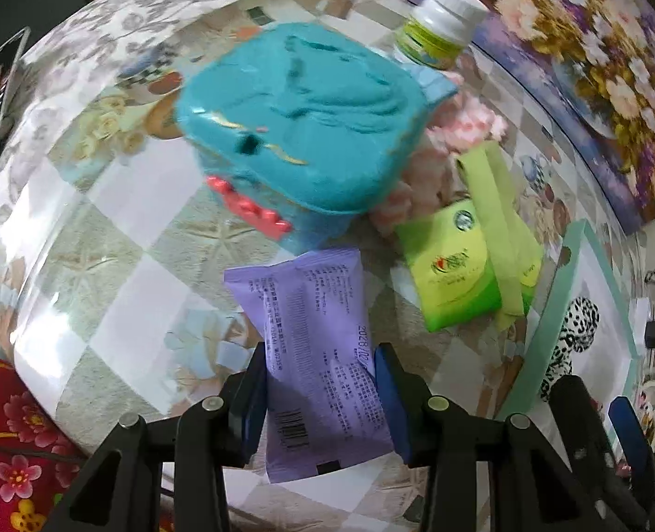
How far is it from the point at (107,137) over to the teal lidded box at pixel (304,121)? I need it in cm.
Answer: 15.4
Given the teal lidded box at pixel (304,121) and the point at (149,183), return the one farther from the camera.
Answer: point at (149,183)
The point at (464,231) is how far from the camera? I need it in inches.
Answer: 5.5
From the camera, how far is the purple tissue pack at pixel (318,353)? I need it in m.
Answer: 0.109
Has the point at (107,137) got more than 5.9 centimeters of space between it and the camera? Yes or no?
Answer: yes
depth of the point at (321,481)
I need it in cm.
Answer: 12.9
